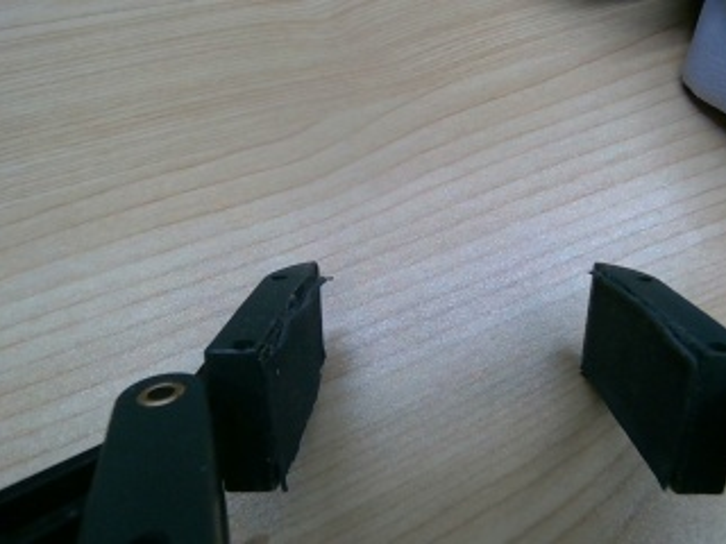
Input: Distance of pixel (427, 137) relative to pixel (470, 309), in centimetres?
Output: Going straight from pixel (470, 309) to pixel (427, 137) covers 5.6 cm.
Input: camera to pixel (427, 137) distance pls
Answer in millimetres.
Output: Pixel (427, 137) sits 142 mm from the camera.
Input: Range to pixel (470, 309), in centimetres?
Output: Looking through the camera, pixel (470, 309) is about 11.4 cm away.
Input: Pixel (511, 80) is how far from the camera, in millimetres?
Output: The distance from the camera to pixel (511, 80) is 152 mm.
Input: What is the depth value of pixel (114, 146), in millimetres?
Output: The z-distance from the camera to pixel (114, 146) is 149 mm.
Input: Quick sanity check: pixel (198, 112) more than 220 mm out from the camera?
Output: No.
